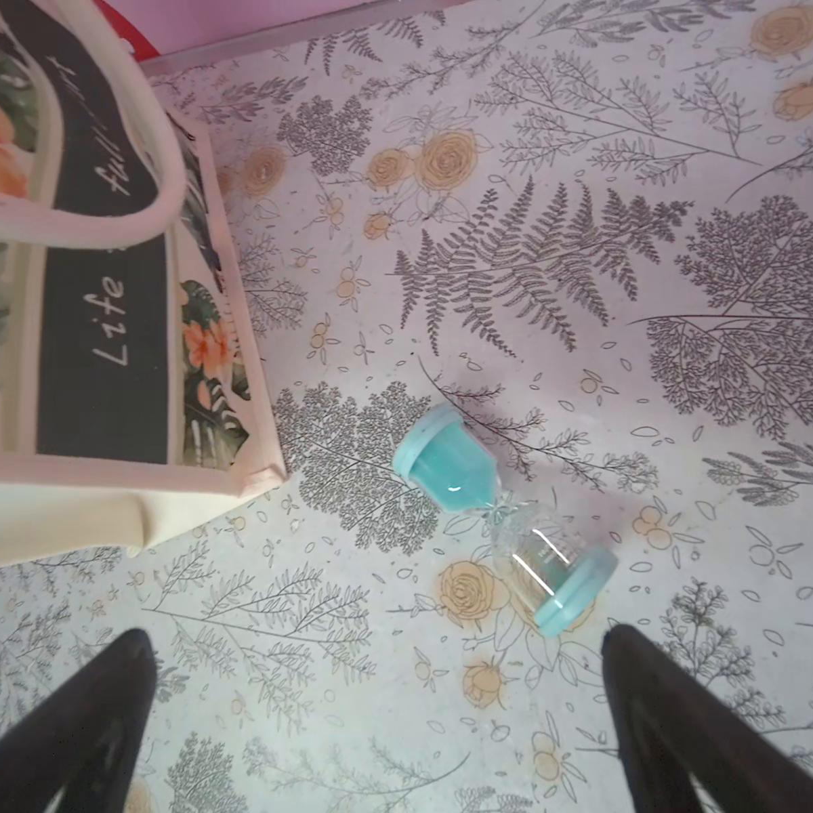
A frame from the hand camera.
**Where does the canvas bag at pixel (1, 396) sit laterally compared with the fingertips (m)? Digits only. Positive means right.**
-0.132

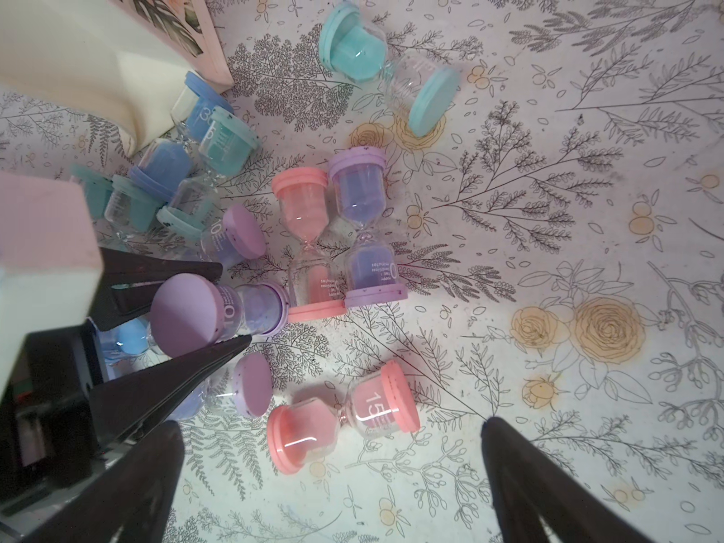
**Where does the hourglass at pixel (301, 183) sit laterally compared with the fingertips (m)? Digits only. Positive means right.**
-0.023

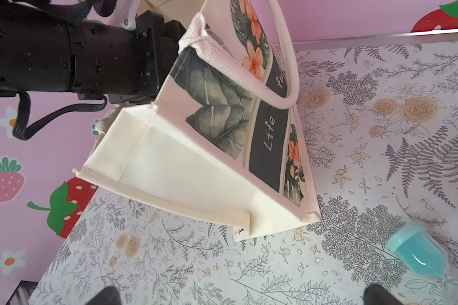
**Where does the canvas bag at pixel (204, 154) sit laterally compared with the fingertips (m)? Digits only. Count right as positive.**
-0.030

